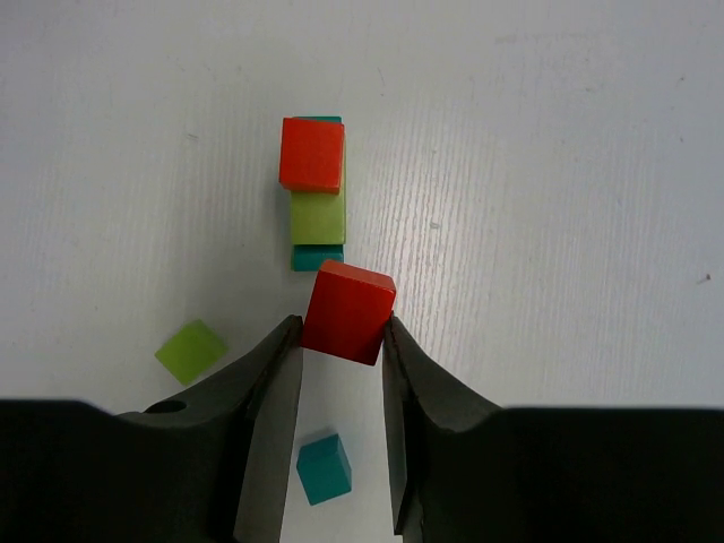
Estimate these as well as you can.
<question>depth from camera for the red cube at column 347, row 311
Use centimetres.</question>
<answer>13.6 centimetres</answer>
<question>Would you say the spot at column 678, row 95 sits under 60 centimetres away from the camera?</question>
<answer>yes</answer>
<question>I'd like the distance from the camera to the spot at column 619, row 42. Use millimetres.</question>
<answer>270 millimetres</answer>
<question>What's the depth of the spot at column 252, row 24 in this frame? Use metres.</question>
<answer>0.257 metres</answer>
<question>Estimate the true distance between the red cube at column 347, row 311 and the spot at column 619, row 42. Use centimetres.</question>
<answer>26.3 centimetres</answer>
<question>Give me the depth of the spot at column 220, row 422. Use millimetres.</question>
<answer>64 millimetres</answer>
